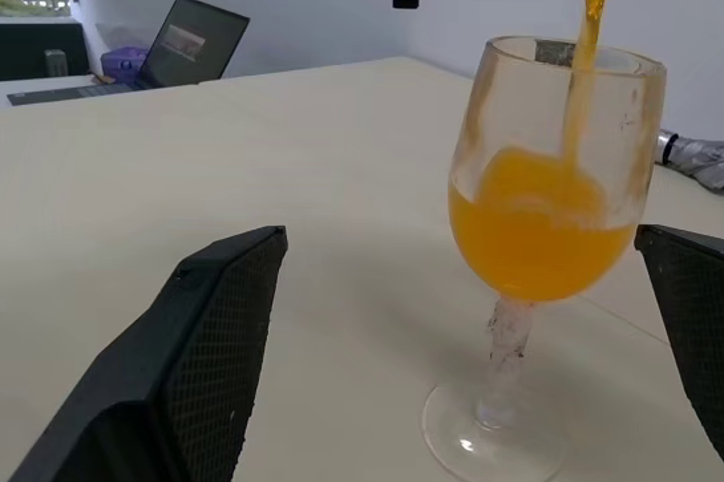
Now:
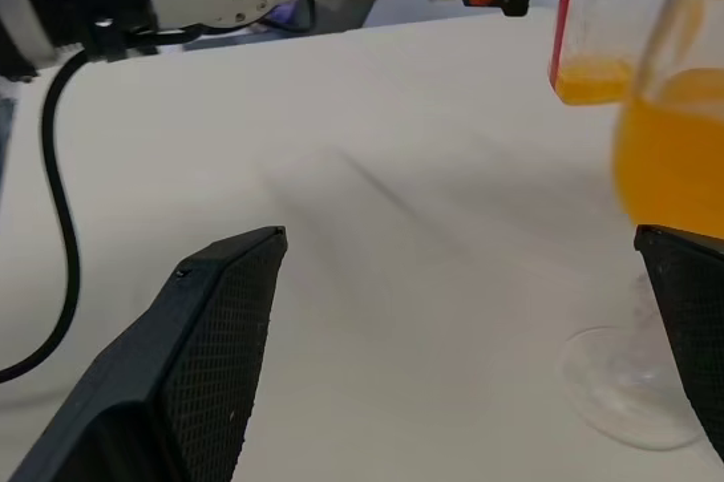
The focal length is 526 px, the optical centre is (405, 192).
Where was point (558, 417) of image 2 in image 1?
[423, 473]
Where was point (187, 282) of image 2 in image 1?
on the gripper
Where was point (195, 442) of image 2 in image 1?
on the gripper
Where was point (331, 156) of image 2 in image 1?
[188, 214]
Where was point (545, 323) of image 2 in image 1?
[409, 375]
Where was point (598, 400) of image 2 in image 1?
[461, 449]
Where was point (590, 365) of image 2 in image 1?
[453, 414]
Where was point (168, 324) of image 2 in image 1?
on the gripper
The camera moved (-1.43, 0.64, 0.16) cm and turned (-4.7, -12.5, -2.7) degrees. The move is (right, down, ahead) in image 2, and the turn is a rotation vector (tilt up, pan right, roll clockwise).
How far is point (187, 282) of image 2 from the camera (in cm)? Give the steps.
Match in image 1: it moves with the camera, so can't triangulate
Depth ≈ 7.3 cm
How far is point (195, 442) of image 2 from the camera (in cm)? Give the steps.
Match in image 1: it moves with the camera, so can't triangulate
Depth ≈ 6.4 cm
